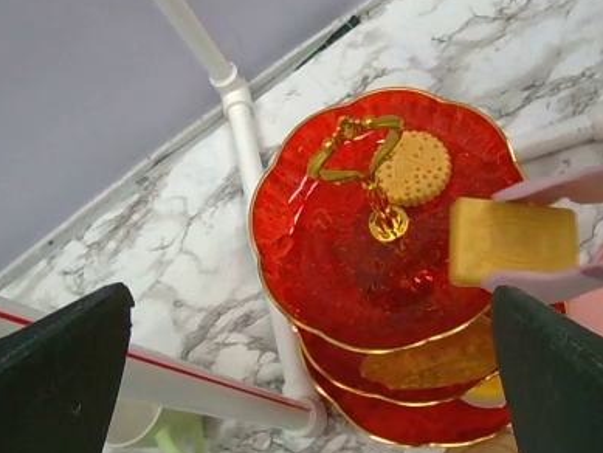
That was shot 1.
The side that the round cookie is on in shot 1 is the right.
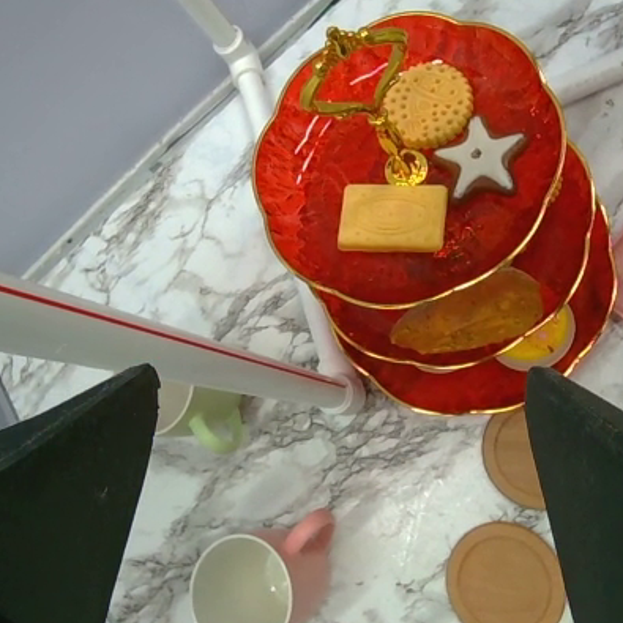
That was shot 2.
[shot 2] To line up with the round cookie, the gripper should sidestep right.
